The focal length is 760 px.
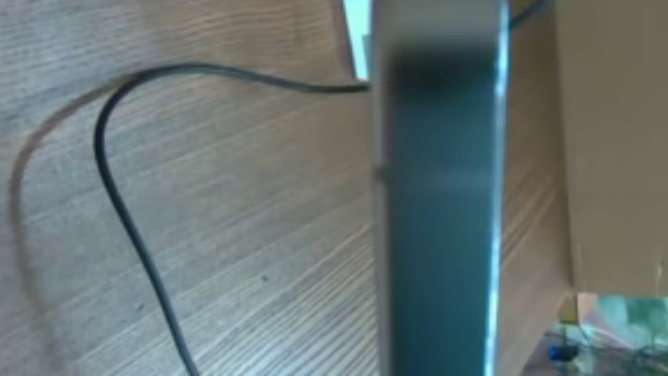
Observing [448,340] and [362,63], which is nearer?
[448,340]

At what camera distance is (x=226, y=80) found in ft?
1.335

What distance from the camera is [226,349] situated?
16.01 inches

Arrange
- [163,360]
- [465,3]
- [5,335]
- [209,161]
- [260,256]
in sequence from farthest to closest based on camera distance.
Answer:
[260,256] > [209,161] > [163,360] > [5,335] > [465,3]

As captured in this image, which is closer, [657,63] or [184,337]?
[184,337]

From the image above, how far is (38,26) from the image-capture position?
321 mm

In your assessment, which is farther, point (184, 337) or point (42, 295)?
point (184, 337)

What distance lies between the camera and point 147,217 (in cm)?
36.3

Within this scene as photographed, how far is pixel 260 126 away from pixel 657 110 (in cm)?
54.7

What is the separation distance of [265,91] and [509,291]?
412 millimetres

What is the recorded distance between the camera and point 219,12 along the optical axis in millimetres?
403

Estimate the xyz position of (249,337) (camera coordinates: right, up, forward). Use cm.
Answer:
(-4.6, -8.4, 42.3)

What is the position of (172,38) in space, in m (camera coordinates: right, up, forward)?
(-0.074, 0.069, 0.378)

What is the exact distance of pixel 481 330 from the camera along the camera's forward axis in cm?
5.5

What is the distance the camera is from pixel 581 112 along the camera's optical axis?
85.0 cm

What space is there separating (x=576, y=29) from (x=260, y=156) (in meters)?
0.522

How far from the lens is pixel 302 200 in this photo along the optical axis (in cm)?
46.2

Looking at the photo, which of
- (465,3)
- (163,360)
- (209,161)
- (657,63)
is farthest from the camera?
(657,63)

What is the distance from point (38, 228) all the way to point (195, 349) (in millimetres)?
107

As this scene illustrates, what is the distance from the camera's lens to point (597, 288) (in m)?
0.917

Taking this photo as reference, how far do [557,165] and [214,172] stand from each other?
55.8 cm

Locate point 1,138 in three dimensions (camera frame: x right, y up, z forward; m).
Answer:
(-0.124, 0.017, 0.306)

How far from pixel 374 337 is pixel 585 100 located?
0.455 meters
